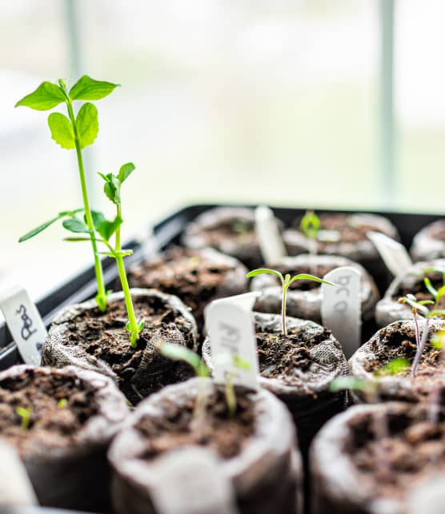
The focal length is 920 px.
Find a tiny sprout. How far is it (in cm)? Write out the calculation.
Pixel: (286, 287)
Edges: (246, 276), (336, 286)
Size in the image = sqrt((336 - 246)^2 + (286 - 276)^2) = 91 px
True size ≈ 2.5 cm
Depth = focal length * true size / size in the image = 920 * 2.5 / 91 = 25.3 cm
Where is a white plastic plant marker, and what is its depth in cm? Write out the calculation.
Pixel: (234, 338)
Edges: (230, 296), (237, 384)
Size in the image = sqrt((237 - 230)^2 + (384 - 296)^2) = 88 px
True size ≈ 2.1 cm
Depth = focal length * true size / size in the image = 920 * 2.1 / 88 = 22.0 cm
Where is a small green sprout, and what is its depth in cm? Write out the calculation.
Pixel: (73, 141)
Edges: (60, 78), (102, 310)
Size in the image = sqrt((102 - 60)^2 + (310 - 78)^2) = 236 px
True size ≈ 6.5 cm
Depth = focal length * true size / size in the image = 920 * 6.5 / 236 = 25.3 cm
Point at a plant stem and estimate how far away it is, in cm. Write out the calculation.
Pixel: (87, 213)
Edges: (70, 100), (103, 311)
Size in the image = sqrt((103 - 70)^2 + (311 - 100)^2) = 214 px
True size ≈ 6.4 cm
Depth = focal length * true size / size in the image = 920 * 6.4 / 214 = 27.5 cm
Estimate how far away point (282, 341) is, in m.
0.253
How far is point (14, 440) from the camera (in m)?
0.210
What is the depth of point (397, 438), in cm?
20.4
